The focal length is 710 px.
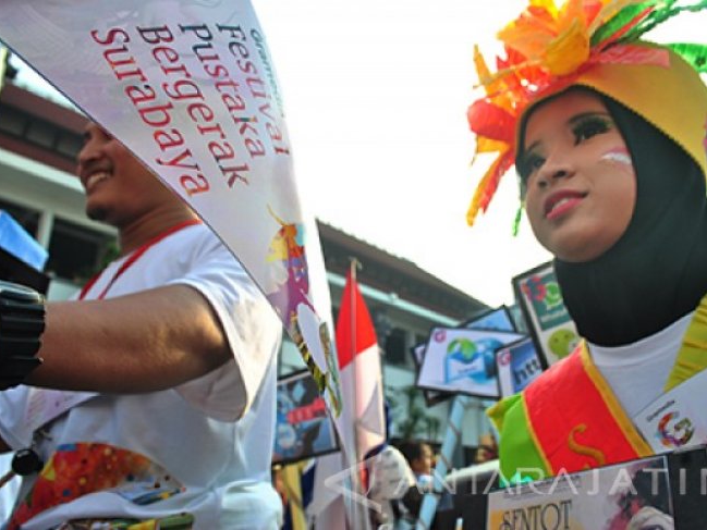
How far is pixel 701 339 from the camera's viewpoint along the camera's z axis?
1.27m

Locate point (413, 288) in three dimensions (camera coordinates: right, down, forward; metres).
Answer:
(1.60, 0.64, 18.98)

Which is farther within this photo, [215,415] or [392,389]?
[392,389]

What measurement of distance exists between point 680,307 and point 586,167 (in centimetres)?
33

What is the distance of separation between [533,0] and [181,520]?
134cm

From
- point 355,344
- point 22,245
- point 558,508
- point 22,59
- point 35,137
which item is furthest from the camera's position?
point 35,137

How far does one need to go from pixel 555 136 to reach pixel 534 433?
2.09 ft

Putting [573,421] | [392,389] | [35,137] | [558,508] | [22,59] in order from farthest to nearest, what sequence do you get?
[392,389] → [35,137] → [573,421] → [558,508] → [22,59]

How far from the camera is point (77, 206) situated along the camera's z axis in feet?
41.6

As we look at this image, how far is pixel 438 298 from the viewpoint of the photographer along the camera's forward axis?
20.0 meters

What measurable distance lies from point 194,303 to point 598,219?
819 mm

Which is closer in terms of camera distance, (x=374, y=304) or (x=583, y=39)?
(x=583, y=39)

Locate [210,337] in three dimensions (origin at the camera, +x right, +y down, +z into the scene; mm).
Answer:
(-214, 110, 1066)

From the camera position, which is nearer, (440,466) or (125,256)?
(125,256)

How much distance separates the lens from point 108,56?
819 millimetres

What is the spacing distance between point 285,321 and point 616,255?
2.82 ft

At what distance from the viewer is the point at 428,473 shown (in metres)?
5.69

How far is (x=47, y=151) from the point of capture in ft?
39.1

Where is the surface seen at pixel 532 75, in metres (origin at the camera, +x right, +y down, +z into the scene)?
(0.41, -0.44, 1.64)

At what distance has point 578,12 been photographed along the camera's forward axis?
5.11 feet

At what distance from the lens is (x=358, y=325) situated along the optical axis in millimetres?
4266

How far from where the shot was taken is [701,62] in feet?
5.10

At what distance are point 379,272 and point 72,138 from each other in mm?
8062
